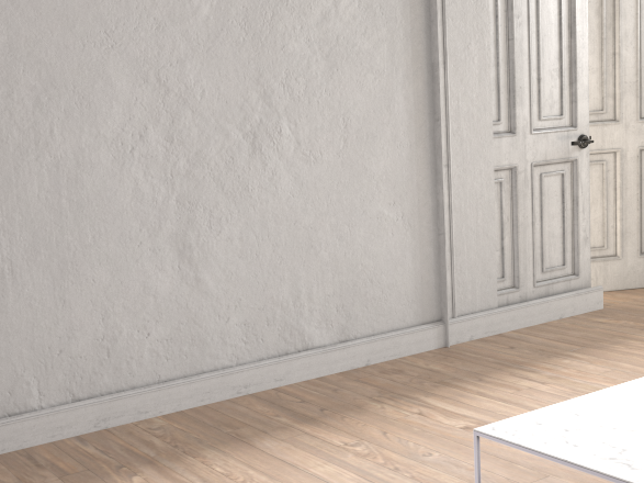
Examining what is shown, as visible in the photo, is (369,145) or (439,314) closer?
(369,145)

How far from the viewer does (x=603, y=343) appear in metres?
5.05

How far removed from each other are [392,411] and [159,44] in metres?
1.83

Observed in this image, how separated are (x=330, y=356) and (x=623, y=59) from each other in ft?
9.38

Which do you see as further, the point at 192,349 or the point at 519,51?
the point at 519,51

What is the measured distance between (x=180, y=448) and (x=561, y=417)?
1.63 metres

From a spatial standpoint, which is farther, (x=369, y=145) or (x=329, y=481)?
(x=369, y=145)

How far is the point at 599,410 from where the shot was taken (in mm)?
2769

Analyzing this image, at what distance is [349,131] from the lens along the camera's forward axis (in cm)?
470

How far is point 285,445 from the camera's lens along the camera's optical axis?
12.3 ft

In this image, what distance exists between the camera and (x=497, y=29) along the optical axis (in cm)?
525

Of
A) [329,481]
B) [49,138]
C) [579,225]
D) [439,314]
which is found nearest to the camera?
[329,481]

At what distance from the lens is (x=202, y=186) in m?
4.25

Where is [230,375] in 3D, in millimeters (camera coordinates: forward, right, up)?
(4380, -413, -609)

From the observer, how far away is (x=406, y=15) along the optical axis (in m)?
4.84

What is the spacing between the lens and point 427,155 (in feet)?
16.4

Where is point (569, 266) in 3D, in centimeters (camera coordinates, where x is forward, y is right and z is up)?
(575, 143, -14)

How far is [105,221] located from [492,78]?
2.33 metres

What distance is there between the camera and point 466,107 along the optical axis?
5127 millimetres

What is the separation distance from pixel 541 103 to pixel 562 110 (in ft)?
0.59

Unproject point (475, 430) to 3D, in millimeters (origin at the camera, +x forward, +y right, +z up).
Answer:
(2652, 414, -512)

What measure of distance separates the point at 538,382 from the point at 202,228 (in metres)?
1.65

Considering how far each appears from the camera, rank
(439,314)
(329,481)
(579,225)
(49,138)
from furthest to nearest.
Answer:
(579,225), (439,314), (49,138), (329,481)
